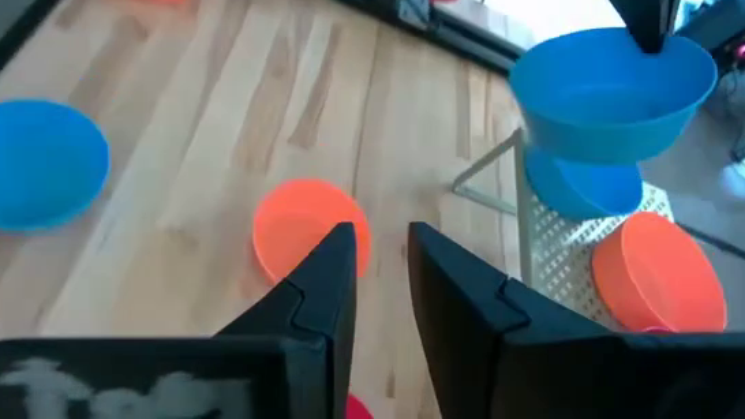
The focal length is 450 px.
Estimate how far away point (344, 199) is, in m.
0.46
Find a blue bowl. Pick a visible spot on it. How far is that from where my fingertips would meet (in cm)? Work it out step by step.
Where the fingertips would meet: at (392, 247), depth ≈ 10.9 cm
Blue bowl: at (19, 154), depth ≈ 38.9 cm
Forward = object depth - fingertip depth = 38.9 - 10.9 = 28.0 cm
Right of the fingertips ≈ -30.2 cm
Down from the fingertips ≈ -3.3 cm
Straight-line distance = √(forward² + right² + down²) = √(28.0² + (-30.2)² + (-3.3)²) = 41.3 cm
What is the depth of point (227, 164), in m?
0.48
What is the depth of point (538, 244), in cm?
40.9
